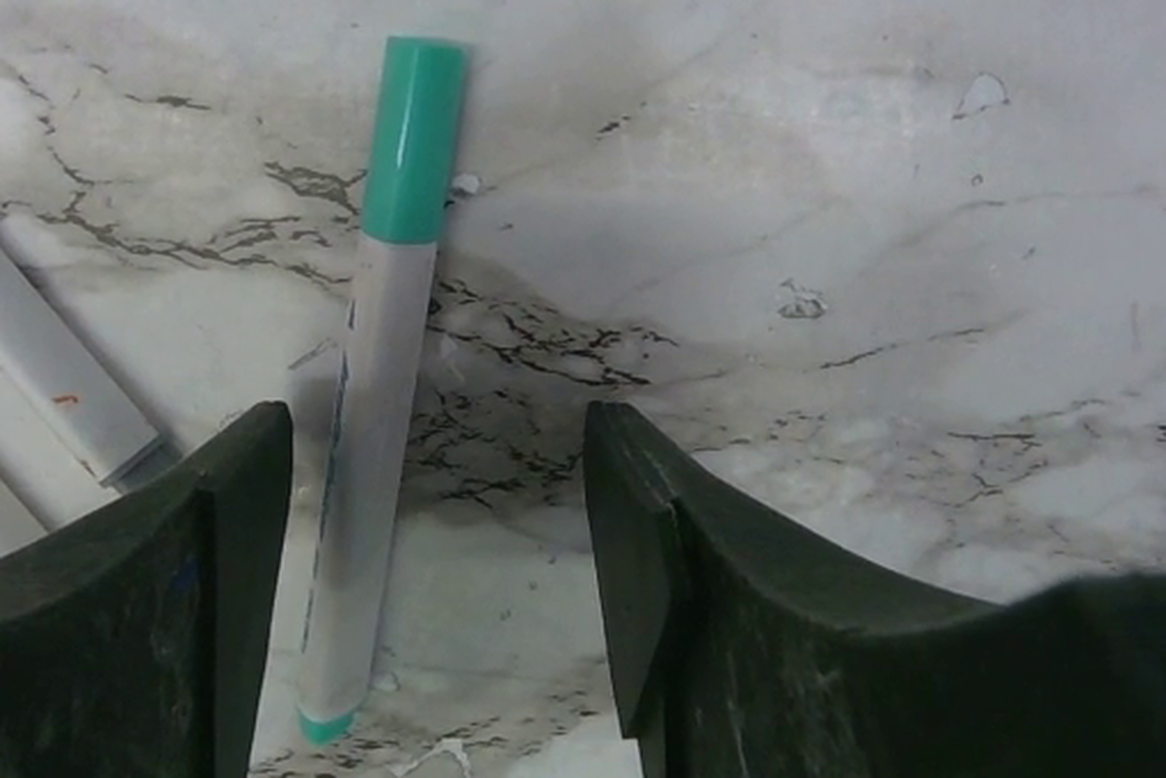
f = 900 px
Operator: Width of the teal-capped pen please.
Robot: Approx. 1.2 centimetres
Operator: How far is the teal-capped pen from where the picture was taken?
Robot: Approx. 15.0 centimetres
